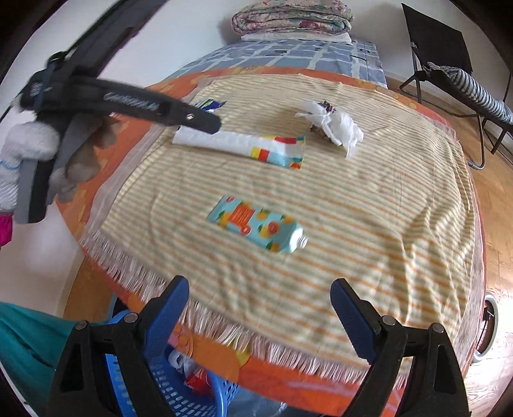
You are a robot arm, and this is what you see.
- From the camera's view, which side of the light-blue fruit-print tube should I push, left or right, to slide it away from the crumpled white wad?
- Right
- If a tool sweeps the light-blue fruit-print tube leftward in the camera image, does the light-blue fruit-print tube get closer to the crumpled white wad?
- No
- In pixel coordinates where y counts downward from the top row, which of the light-blue fruit-print tube or the crumpled white wad has the larger y value?
- The light-blue fruit-print tube
